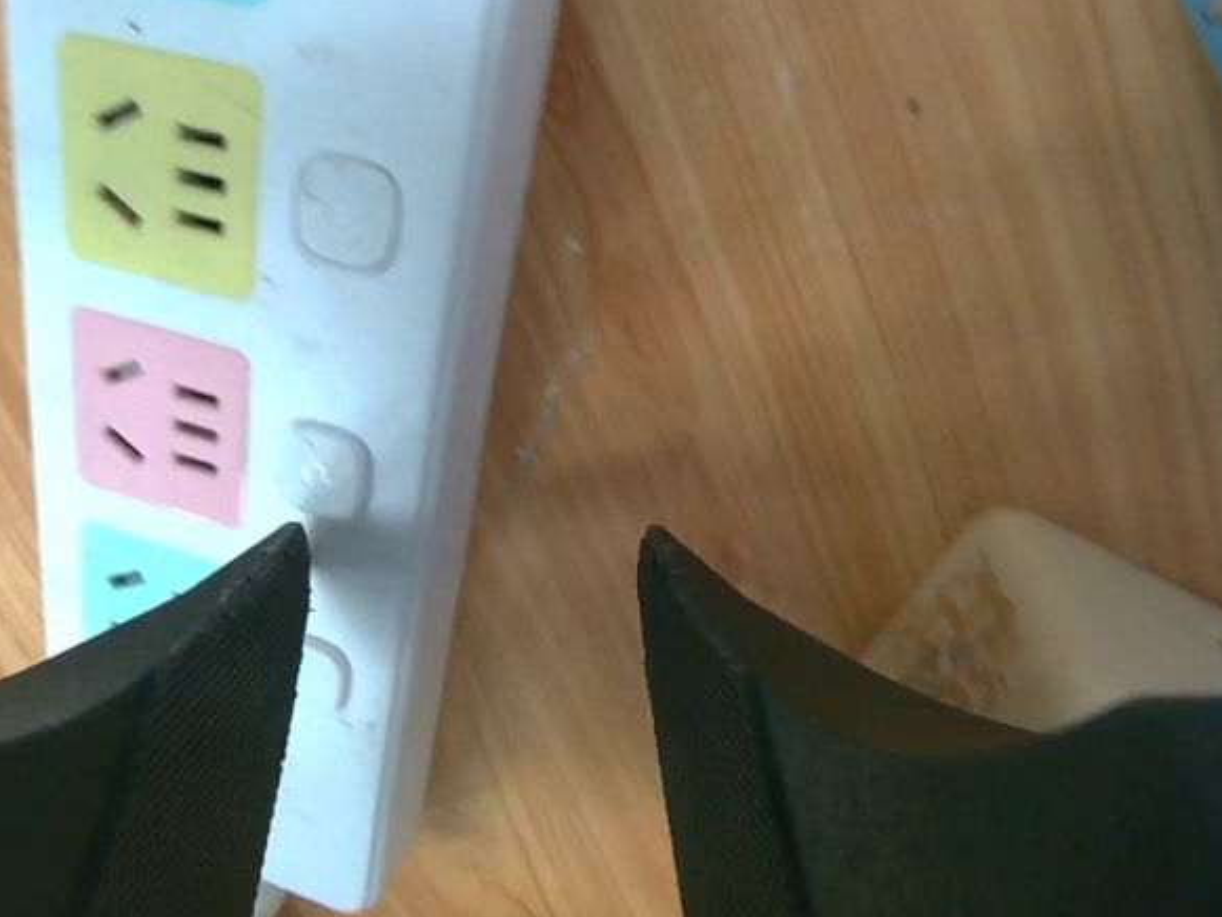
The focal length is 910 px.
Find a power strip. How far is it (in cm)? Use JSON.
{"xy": [280, 72], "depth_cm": 12.3}
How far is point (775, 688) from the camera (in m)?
0.080
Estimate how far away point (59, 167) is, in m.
0.139
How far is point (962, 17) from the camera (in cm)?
12.3
